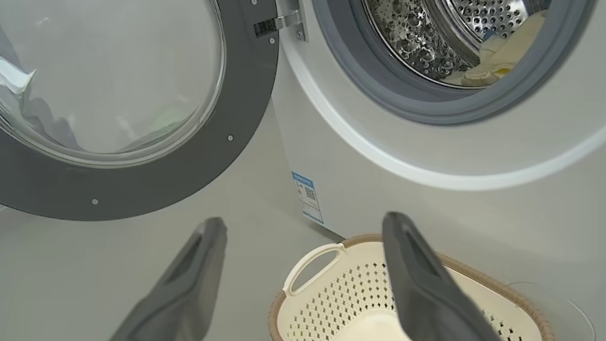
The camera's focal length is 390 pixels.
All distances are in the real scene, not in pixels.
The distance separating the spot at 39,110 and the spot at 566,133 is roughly 52.0 cm.
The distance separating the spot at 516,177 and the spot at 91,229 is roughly 93.0 cm.
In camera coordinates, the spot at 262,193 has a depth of 93.9 cm.
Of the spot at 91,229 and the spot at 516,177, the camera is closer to the spot at 516,177.
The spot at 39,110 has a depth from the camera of 41.5 cm.
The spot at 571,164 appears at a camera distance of 34.0 cm.
